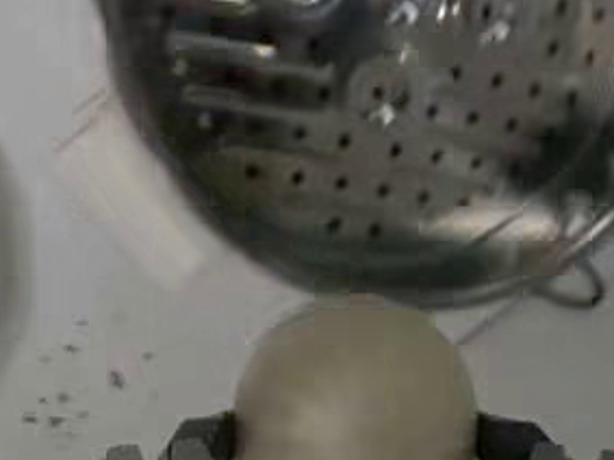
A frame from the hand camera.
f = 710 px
Relative to the camera, the empty perforated steamer at x=424, y=57 sits at a depth of 15 inches.
The camera sees the spot at x=539, y=174 at a depth of 16 inches.
Comparing how far the spot at x=146, y=378 and the spot at x=315, y=16 are from the camera, the farther is the spot at x=146, y=378.
